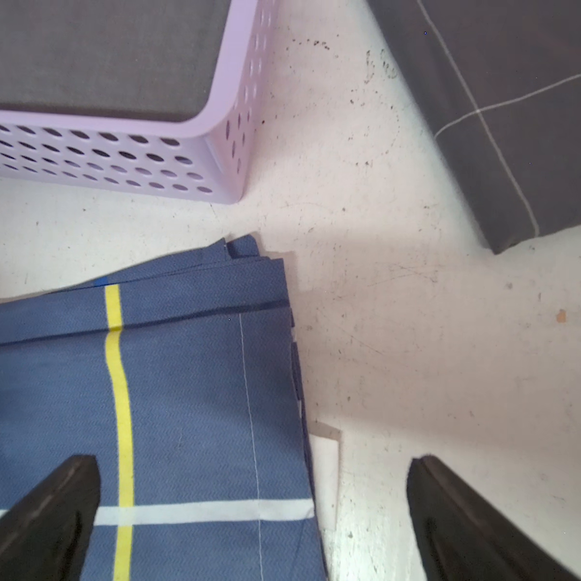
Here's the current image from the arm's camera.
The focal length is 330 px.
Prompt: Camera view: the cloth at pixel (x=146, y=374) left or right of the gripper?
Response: Left, I think.

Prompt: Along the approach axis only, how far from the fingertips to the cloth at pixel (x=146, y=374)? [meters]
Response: Around 0.086 m to go.

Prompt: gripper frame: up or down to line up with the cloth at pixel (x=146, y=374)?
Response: For pointing at the cloth at pixel (x=146, y=374), the required vertical shift in the gripper frame is down.

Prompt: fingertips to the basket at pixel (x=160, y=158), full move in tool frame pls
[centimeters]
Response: Move 5.1 cm to the left, 7.1 cm up and 10.5 cm forward.

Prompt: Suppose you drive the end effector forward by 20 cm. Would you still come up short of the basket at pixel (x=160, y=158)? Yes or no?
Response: no

